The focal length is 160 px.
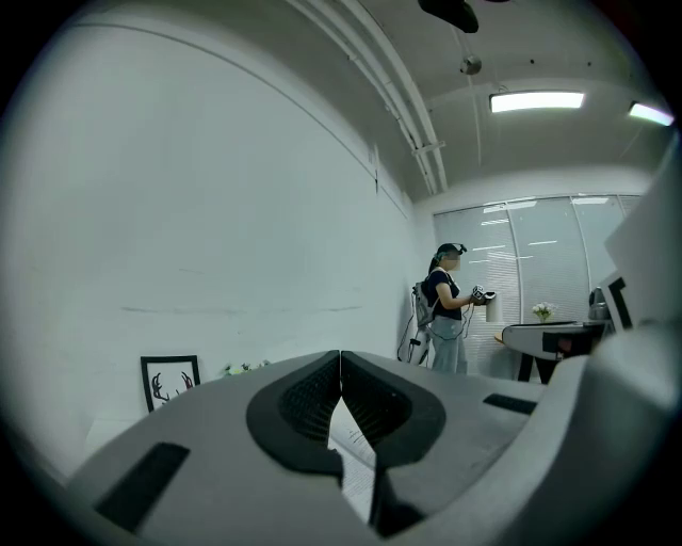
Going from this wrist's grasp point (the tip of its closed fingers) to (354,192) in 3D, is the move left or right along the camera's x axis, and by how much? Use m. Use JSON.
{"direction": "right", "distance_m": 0.087}

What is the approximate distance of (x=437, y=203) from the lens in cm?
218.5

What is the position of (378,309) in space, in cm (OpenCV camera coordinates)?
(28.3, 26.5, 114.3)

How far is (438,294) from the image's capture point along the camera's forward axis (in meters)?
1.265

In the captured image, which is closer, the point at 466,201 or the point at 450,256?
the point at 450,256

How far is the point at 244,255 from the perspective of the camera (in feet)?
1.541

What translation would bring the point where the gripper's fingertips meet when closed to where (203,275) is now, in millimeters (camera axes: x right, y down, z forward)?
(-390, -47, 261)

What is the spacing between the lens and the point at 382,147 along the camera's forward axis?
5.447 feet

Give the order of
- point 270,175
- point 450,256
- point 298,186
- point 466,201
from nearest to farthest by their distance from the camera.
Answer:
point 270,175 < point 298,186 < point 450,256 < point 466,201

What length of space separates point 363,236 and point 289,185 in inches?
23.05

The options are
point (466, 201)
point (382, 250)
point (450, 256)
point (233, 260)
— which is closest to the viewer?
point (233, 260)

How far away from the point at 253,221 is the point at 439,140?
3.293m

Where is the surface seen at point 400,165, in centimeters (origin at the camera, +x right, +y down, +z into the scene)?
(92.3, -165.9, 212.8)

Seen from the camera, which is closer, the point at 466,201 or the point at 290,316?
the point at 290,316

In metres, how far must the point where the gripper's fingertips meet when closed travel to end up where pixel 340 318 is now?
0.717

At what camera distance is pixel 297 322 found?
60.5 centimetres

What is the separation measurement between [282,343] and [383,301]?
0.853 m

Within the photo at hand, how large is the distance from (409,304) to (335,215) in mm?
1418

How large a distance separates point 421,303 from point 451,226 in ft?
4.671

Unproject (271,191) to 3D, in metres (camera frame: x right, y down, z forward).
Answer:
(-0.262, -0.314, 0.550)

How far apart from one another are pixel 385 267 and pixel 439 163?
1.632 metres

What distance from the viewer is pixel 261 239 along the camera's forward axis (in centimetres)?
51.8

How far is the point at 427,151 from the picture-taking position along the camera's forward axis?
1.545 m

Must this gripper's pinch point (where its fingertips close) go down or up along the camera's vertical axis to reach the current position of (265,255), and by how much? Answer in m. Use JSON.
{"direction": "up", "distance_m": 0.116}

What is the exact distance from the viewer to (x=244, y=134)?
1.478ft

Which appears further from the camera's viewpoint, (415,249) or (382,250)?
(415,249)

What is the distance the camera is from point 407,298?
170.8 cm
